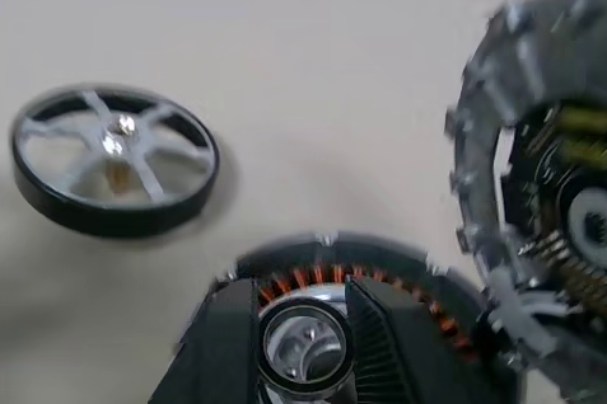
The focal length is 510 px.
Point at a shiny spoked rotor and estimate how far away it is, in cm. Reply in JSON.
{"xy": [115, 161], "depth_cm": 19.9}
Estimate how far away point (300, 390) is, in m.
0.134
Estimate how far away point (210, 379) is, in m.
0.066
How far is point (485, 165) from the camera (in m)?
0.126
